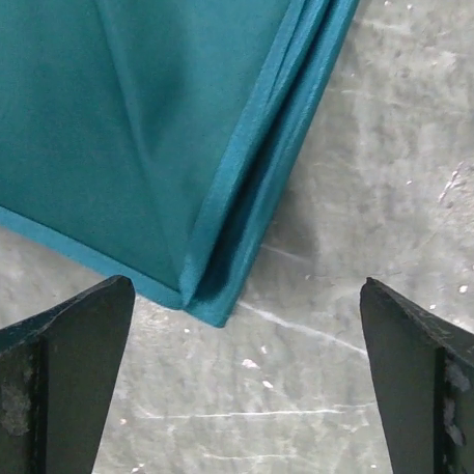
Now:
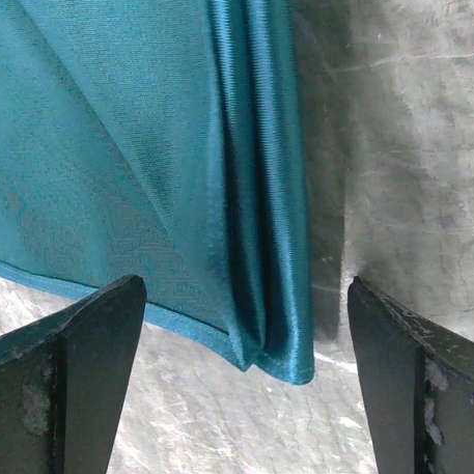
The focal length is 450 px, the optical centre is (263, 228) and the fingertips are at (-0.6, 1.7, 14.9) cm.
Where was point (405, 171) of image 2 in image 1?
[345, 168]
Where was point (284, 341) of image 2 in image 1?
[217, 292]
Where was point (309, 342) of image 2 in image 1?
[238, 293]
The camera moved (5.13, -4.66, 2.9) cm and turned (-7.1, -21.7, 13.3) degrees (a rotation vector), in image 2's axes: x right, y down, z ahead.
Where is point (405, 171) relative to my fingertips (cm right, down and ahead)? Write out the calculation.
In image 1: (345, 168)
Lens distortion: small
With the camera's turn undone = (345, 168) rotated by (7.1, 21.7, -13.3) degrees = (521, 53)
Shift in y = 53 - 171 = -118 px
Pixels from centre = 53 - 228 = -175 px
Depth = (focal length · move down - pixels from centre · move ahead) / shift = (450 · (-4.66) - (-175) · 2.9) / (-118) = (-2097 - (-507.5)) / (-118) = -1589.5 / (-118) = 13.5 cm
Right of the camera = (x - centre x) · depth / focal length = (405 - 263) · 13.5 / 450 = 4.3 cm
Down from the camera = (y - centre y) · depth / focal length = (171 - 228) · 13.5 / 450 = -1.7 cm
From the fingertips = (right, down, depth) - fingertips = (4.3, -1.7, 13.5) - (-0.6, 1.7, 14.9) = (4.9, -3.4, -1.4) cm
Would the fingertips close on that exact spot? no
